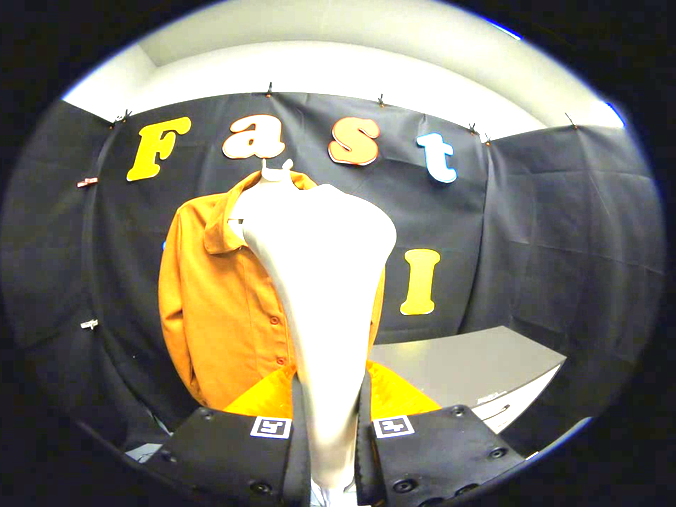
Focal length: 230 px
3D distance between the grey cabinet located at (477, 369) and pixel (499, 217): 33.8 inches
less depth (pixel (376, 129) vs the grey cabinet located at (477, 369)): the grey cabinet located at (477, 369)
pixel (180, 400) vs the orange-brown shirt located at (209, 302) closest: the orange-brown shirt located at (209, 302)
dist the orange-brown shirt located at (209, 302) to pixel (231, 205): 7.7 inches
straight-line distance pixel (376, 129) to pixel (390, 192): 12.2 inches
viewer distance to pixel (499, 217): 35.4 inches
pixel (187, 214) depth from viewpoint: 14.2 inches
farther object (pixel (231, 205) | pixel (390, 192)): pixel (390, 192)
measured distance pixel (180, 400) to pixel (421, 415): 48.3 inches
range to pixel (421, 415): 2.5 inches
